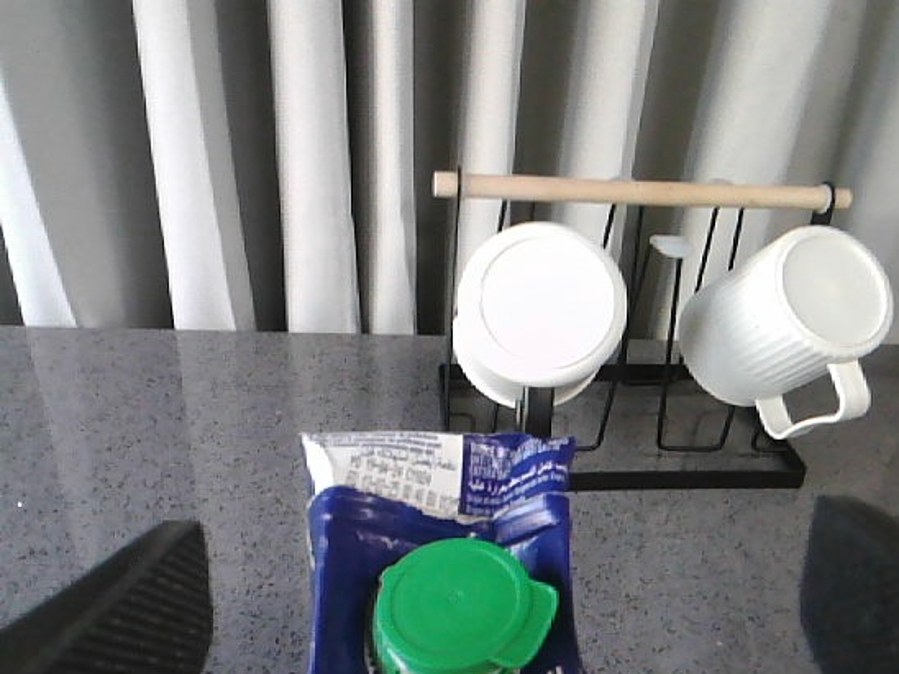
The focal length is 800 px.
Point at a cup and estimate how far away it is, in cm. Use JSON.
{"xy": [804, 310], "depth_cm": 42.0}
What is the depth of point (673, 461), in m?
0.52
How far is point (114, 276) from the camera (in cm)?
59.6
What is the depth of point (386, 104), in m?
0.54
